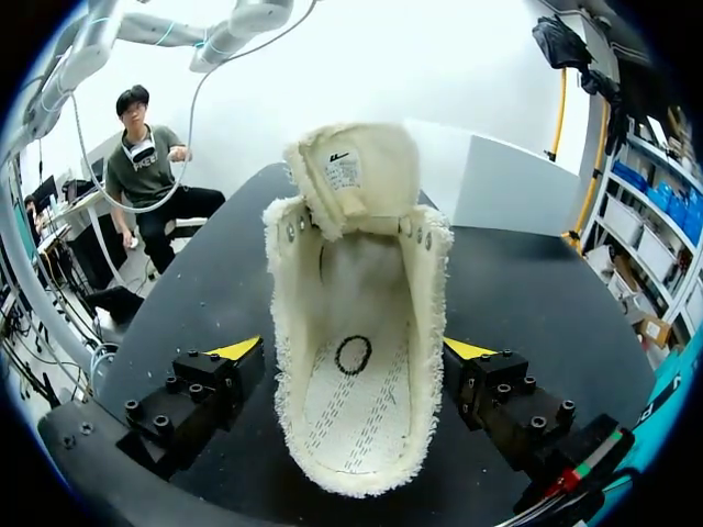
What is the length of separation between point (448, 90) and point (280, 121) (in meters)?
1.088

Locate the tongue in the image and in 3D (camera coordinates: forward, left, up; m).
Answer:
(358,166), at (0.152, -0.004, 0.066)

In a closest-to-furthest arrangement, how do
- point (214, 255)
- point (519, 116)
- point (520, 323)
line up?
1. point (520, 323)
2. point (214, 255)
3. point (519, 116)

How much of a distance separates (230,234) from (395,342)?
25.1cm

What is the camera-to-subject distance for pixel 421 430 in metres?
0.078

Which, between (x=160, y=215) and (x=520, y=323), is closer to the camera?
(x=520, y=323)

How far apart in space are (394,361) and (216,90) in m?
1.721

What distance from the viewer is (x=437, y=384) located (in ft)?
0.281

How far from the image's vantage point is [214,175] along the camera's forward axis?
4.443 ft

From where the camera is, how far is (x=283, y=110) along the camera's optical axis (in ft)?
3.802

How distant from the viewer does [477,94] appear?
108.1cm

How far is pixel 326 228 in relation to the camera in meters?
0.148

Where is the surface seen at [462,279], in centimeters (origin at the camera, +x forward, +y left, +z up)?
(22.9, -11.8, -1.9)

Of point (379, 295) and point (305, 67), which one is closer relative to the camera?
point (379, 295)

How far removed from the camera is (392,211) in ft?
0.535

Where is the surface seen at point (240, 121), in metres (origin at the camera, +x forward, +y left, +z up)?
(1.164, 0.726, 0.903)

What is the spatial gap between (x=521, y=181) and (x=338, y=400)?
37.4 centimetres

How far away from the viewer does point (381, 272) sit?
0.216 metres
